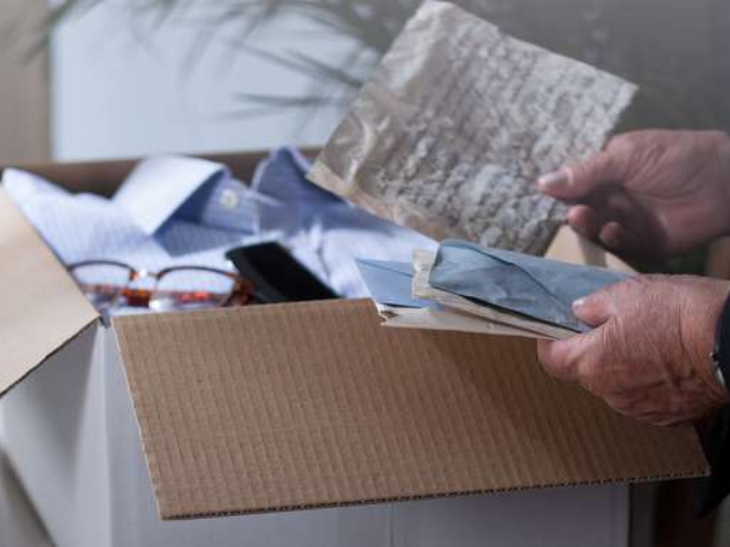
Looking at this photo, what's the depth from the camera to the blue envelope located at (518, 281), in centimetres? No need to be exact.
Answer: Along the camera's viewing axis, the blue envelope located at (518, 281) is 116 centimetres out.
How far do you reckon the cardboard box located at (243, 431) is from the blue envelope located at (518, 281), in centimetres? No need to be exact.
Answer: The estimated distance from the blue envelope located at (518, 281) to the cardboard box located at (243, 431) is 17 centimetres.
